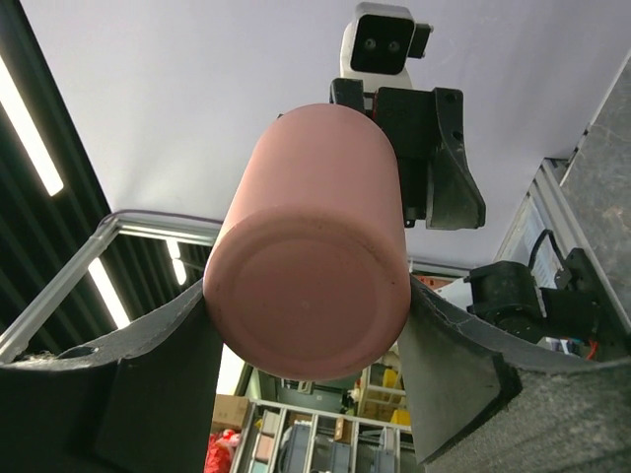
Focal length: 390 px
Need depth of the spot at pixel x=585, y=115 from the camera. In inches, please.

Roughly 24.1in from the viewpoint.

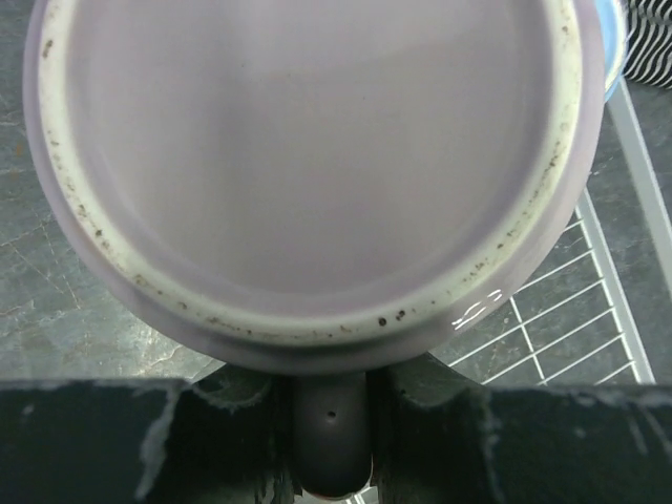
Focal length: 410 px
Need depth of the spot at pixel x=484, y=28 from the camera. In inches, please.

Roughly 2.7in from the viewpoint.

